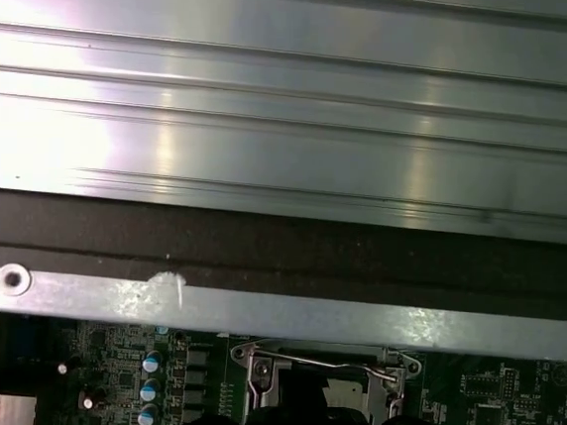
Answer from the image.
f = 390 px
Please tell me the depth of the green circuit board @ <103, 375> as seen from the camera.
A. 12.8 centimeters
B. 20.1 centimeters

B. 20.1 centimeters

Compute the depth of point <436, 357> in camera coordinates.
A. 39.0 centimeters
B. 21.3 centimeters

B. 21.3 centimeters

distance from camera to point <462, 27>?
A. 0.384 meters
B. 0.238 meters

B. 0.238 meters

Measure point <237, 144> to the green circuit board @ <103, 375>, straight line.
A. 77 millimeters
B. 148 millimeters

B. 148 millimeters

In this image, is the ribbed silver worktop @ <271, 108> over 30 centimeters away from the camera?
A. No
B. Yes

A. No

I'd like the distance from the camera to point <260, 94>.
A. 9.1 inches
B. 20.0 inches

A. 9.1 inches

